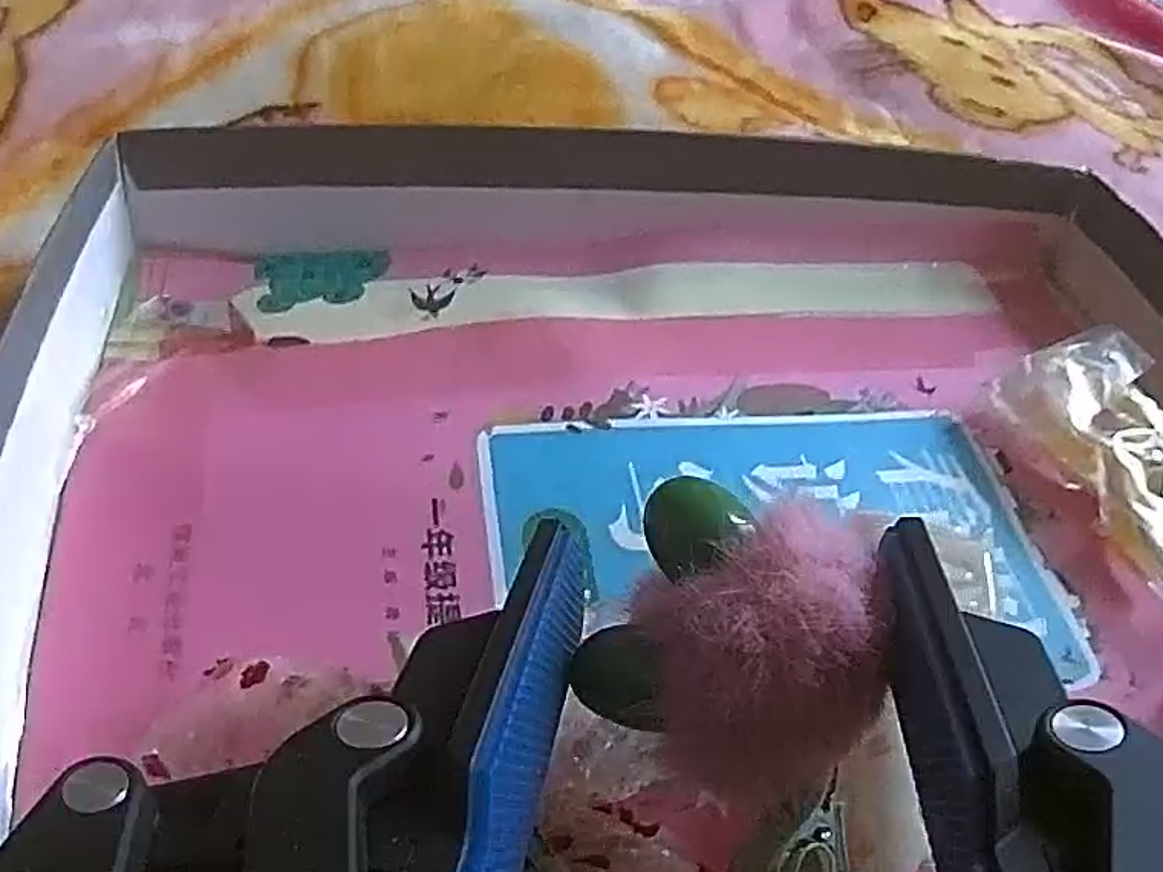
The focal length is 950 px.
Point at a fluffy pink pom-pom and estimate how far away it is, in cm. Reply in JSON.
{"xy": [772, 649], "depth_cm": 9.5}
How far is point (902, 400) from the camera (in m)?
0.241
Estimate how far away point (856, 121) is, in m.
0.392
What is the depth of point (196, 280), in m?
0.219
